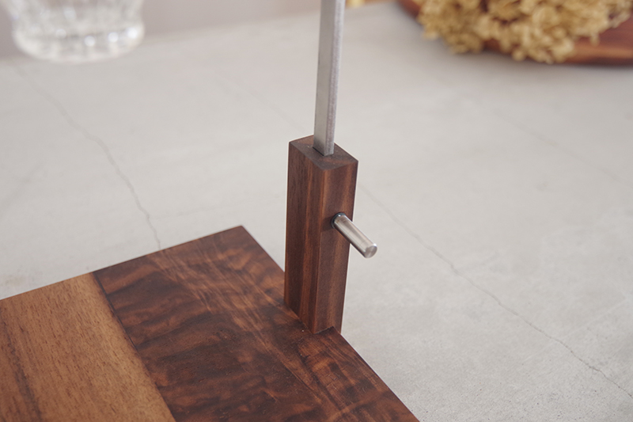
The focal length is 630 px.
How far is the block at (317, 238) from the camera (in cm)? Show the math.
Opposite edges: (312, 138), (306, 326)
Physical size ≈ 8.4 cm
Apparent size = √((312 − 306)² + (326 − 138)²) = 188 px
Distance = focal length × physical size ÷ apparent size = 630 × 8.4 ÷ 188 = 28.1 cm
